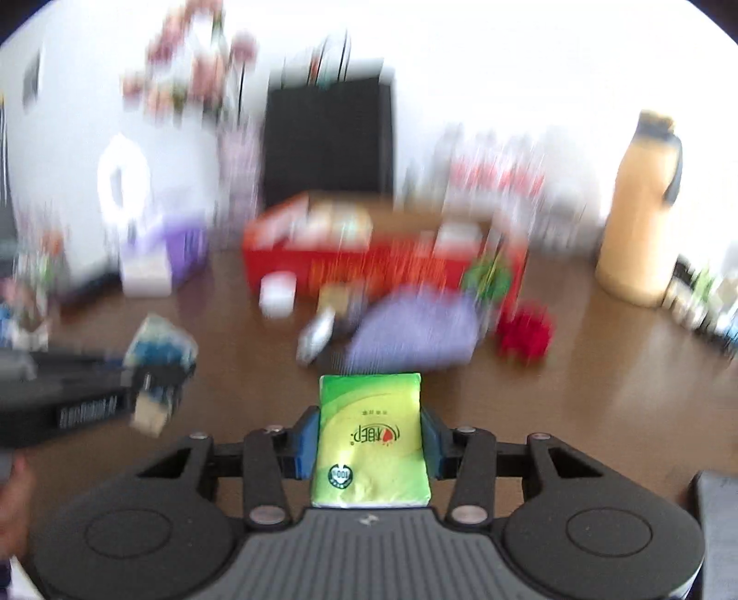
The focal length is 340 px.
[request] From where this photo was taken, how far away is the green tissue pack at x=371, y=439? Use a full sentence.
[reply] The camera depth at the green tissue pack at x=371, y=439 is 0.111 meters.
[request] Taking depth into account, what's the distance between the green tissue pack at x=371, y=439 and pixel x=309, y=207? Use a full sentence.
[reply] The distance of the green tissue pack at x=371, y=439 from pixel x=309, y=207 is about 0.528 meters.
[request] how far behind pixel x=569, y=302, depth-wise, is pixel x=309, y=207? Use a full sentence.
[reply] From the viewpoint, pixel x=309, y=207 is farther than pixel x=569, y=302 by approximately 0.148 meters.
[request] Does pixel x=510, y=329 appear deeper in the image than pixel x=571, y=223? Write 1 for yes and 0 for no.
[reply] 0
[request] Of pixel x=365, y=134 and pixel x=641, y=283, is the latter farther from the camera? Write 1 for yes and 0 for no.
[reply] 0
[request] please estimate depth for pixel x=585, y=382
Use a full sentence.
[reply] The camera sees pixel x=585, y=382 at a depth of 0.275 meters.
